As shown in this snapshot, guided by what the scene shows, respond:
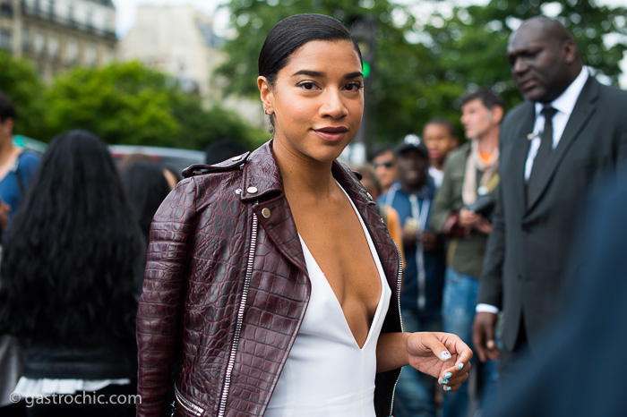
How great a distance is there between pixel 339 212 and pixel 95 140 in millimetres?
1859

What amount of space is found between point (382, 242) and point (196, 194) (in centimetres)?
68

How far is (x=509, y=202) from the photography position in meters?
3.56

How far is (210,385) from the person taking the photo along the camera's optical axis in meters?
1.80

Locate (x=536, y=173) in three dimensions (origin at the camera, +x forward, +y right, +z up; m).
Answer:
(3.40, 1.19, 0.19)

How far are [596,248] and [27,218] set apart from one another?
3.07 meters

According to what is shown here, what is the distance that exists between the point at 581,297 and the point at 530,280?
2.79 metres

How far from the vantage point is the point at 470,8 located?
25672mm

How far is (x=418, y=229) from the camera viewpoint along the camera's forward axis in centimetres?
578

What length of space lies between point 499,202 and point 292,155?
2.13 m

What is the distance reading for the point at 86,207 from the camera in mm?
3236

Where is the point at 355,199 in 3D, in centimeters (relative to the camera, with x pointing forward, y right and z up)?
(226, 15, 3)

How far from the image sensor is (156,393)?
190 cm

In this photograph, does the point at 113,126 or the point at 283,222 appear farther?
the point at 113,126

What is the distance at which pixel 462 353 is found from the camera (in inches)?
74.4

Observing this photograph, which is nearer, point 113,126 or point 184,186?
point 184,186

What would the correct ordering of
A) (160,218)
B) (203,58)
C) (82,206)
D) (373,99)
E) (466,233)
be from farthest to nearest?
(203,58) > (373,99) > (466,233) > (82,206) > (160,218)

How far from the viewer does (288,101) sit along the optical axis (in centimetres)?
191

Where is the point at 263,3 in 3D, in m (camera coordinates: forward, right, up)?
(25.89, -2.03, 8.40)

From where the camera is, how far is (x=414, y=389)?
505 centimetres

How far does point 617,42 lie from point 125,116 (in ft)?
113

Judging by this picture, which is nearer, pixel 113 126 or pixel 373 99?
pixel 373 99

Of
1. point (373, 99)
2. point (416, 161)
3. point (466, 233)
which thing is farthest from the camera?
point (373, 99)
